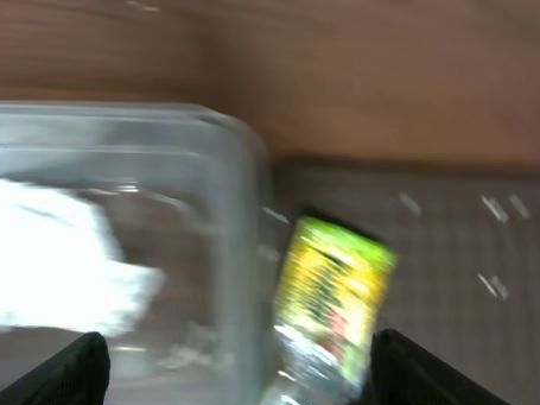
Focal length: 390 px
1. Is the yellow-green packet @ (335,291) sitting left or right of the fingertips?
The answer is right.
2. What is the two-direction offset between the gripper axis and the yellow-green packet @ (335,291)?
To line the gripper up with the yellow-green packet @ (335,291) in its own frame, it should move 5.8 cm right and 7.3 cm down.
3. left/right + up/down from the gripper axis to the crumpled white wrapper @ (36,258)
Move the gripper 10.6 cm left and 3.6 cm down.
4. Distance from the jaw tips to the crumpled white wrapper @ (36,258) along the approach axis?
Still 9.8 cm.
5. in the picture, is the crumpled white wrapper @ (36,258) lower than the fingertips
No.
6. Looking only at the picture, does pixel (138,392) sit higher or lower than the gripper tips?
Pixel (138,392) is lower in the picture.
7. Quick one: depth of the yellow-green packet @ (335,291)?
Roughly 23.4 cm.
